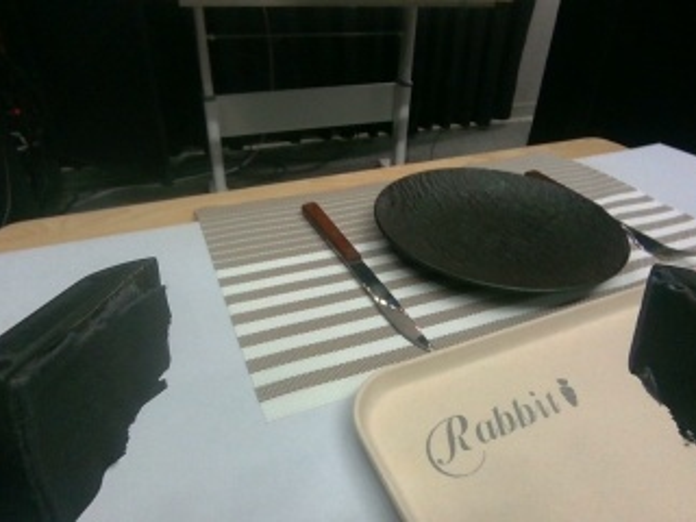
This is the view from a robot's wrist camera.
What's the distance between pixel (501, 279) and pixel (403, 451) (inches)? approx. 6.2 in
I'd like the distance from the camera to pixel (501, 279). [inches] approx. 13.3 in
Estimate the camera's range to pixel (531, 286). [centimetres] approx. 32.7 cm
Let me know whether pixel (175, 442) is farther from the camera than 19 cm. yes
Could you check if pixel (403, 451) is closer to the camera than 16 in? yes
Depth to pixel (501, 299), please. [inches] approx. 13.4 in
